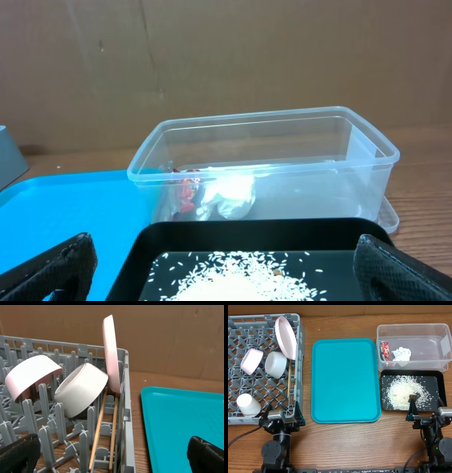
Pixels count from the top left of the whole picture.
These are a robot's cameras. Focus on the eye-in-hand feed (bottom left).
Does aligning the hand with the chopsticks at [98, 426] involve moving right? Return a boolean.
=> false
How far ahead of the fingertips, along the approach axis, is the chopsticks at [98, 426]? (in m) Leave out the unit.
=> 0.168
